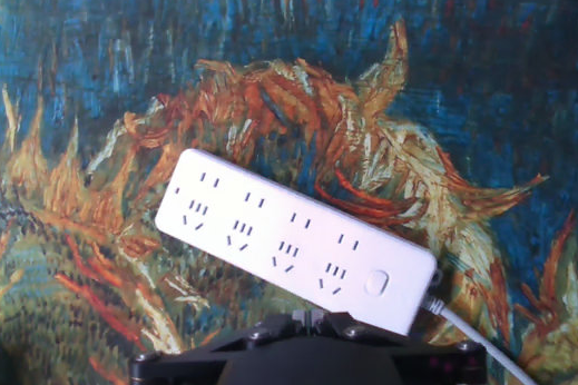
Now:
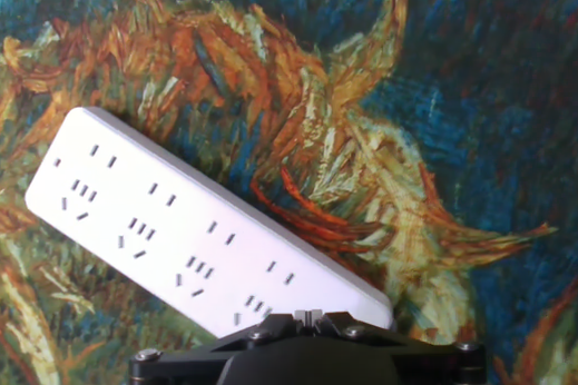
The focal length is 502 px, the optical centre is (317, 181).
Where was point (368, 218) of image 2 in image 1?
[406, 195]
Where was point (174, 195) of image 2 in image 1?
[263, 198]
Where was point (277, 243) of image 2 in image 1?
[342, 220]
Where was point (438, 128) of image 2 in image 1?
[445, 119]
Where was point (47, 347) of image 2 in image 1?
[174, 343]
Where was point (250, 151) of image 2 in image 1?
[310, 162]
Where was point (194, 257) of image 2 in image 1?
[283, 242]
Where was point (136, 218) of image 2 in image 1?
[238, 220]
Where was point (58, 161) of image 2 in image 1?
[177, 189]
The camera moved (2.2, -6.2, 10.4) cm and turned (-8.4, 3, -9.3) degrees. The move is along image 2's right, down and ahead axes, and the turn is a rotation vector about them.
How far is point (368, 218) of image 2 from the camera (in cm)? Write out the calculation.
Match in image 1: (406, 195)
Lens distortion: small
Corrected for the turn = (406, 195) rotated by (8.4, -3, 9.3) degrees = (382, 134)
Parallax in y = 134 - 218 = -84 px
Pixels from centre = 134 - 181 = -47 px
Depth = (focal length × move down - pixels from centre × move ahead) / parallax = (502 × (-6.2) - (-47) × 10.4) / (-84) = (-3112.4 - (-488.8)) / (-84) = -2623.6 / (-84) = 31.2 cm
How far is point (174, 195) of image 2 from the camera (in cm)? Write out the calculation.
Match in image 1: (263, 198)
Lens distortion: small
Corrected for the turn = (263, 198) rotated by (8.4, -3, 9.3) degrees = (240, 113)
Parallax in y = 113 - 195 = -82 px
Pixels from centre = 113 - 181 = -68 px
Depth = (focal length × move down - pixels from centre × move ahead) / parallax = (502 × (-6.2) - (-68) × 10.4) / (-82) = (-3112.4 - (-707.2)) / (-82) = -2405.2 / (-82) = 29.3 cm
